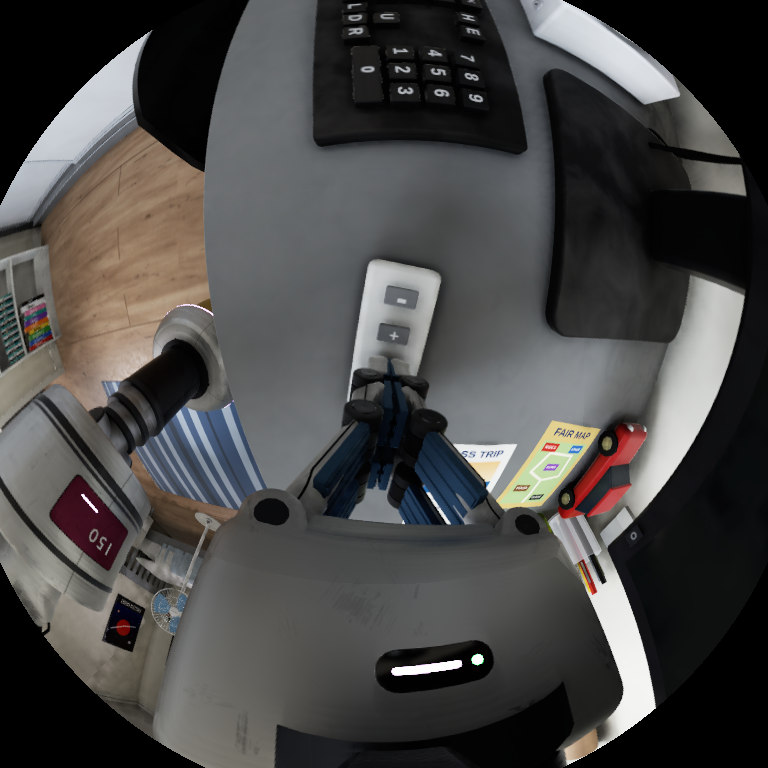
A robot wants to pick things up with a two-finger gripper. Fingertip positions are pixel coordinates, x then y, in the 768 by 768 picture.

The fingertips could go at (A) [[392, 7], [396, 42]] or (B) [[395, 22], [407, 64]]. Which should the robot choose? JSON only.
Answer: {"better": "A", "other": "finger_hits_object"}

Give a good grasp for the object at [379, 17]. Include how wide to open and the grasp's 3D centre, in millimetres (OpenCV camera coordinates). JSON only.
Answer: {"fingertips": [[389, 44], [393, 7]], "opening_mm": 59, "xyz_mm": [5, -248, 40]}

